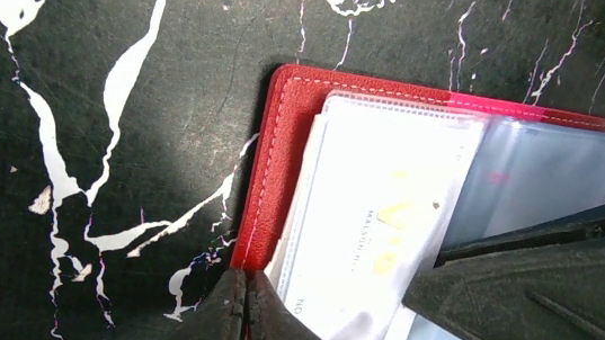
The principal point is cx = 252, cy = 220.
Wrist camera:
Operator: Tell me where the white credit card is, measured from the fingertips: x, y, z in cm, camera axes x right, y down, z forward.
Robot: (4.2, -3.7, -0.9)
